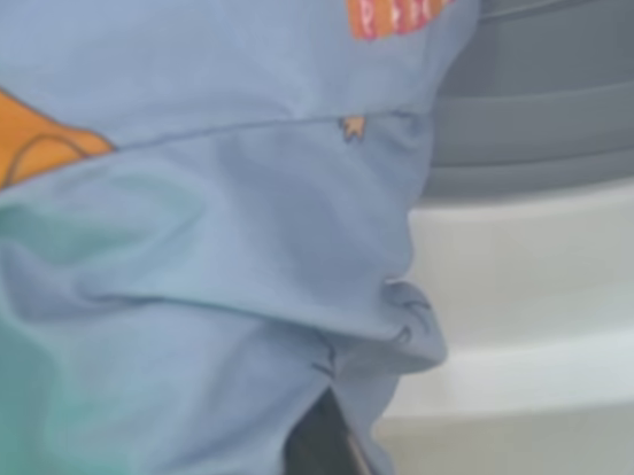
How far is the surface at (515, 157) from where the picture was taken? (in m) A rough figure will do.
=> 0.16
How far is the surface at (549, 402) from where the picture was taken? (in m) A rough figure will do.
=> 0.21
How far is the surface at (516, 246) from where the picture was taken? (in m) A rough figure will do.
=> 0.19
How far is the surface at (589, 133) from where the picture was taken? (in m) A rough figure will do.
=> 0.15
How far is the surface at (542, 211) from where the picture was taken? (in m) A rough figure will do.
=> 0.18
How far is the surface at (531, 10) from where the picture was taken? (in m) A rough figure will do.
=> 0.17
